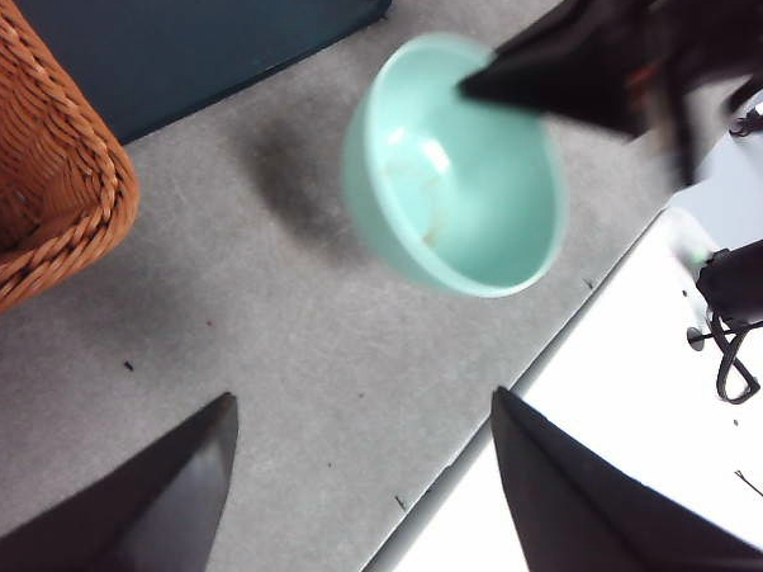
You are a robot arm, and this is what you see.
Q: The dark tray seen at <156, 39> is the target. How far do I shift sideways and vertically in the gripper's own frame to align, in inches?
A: left: 4.8 inches and up: 3.1 inches
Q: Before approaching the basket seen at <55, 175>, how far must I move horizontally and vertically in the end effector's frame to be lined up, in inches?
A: left: 5.4 inches and up: 0.8 inches
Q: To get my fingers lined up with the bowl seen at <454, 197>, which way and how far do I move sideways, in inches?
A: right: 2.0 inches
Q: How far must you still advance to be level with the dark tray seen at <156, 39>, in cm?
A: 25.2 centimetres
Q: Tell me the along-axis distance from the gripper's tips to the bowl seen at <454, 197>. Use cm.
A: 23.1 centimetres
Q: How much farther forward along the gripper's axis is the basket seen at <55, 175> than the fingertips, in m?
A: 0.147 metres
